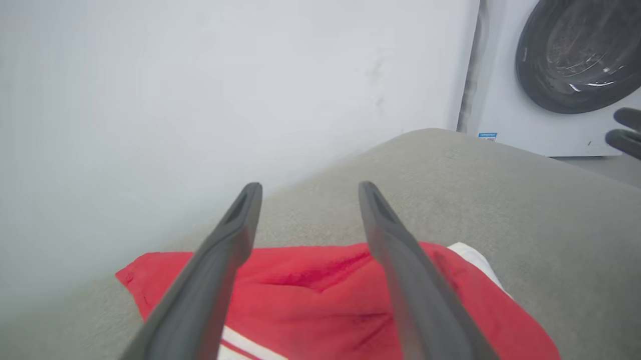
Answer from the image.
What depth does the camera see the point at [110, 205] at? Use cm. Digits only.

44.6

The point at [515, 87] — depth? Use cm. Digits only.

84.1

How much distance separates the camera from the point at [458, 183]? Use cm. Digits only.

40.2

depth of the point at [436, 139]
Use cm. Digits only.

56.7

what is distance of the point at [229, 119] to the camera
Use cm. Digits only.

49.5

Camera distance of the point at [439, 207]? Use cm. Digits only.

35.2

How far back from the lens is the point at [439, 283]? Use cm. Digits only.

6.1

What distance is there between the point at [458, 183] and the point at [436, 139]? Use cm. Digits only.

19.5

